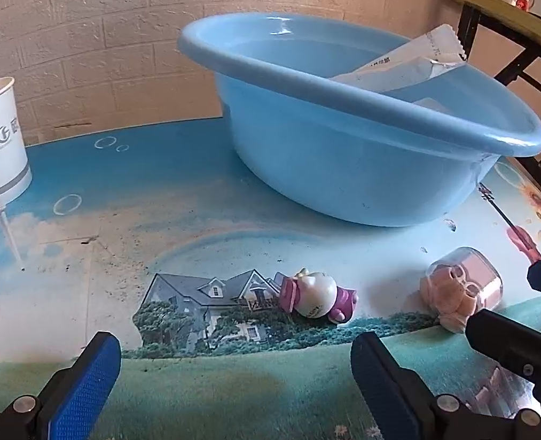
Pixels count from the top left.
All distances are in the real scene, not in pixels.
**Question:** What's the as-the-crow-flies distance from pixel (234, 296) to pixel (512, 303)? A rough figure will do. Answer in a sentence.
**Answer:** Going straight from pixel (234, 296) to pixel (512, 303) covers 18 cm.

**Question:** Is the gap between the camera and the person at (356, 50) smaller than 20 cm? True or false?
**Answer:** I can't tell, because I don't see any person.

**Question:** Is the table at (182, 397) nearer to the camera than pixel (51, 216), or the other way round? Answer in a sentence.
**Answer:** Looking at pixel (51, 216) and the table at (182, 397), what sits nearer the lens is the table at (182, 397).

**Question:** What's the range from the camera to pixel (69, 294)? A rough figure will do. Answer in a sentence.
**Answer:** Seen from the camera, pixel (69, 294) lies at a depth of 14 cm.

